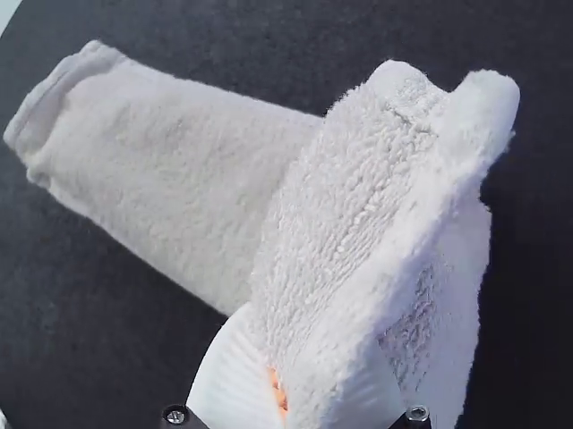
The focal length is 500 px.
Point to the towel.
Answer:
(170, 161)

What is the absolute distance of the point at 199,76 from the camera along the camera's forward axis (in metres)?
0.283

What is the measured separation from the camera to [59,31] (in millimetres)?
368

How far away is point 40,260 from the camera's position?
1.031 ft

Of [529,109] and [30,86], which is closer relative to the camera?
[529,109]

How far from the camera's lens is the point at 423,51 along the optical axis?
0.227 metres

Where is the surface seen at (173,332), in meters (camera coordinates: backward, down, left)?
(-0.253, 0.058, 0.064)

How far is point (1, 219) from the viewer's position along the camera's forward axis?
34.6cm

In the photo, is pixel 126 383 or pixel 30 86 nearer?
pixel 126 383

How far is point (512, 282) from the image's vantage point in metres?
0.186

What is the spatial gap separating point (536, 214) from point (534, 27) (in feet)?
0.329

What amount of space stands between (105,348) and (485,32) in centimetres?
28.1

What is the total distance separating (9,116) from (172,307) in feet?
0.878

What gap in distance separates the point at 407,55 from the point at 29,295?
0.301m

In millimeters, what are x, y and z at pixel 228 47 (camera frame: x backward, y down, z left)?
(-279, -107, 39)

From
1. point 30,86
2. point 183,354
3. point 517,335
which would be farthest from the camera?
point 30,86

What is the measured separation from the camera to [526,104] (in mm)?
199

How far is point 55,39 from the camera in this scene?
36.7 centimetres
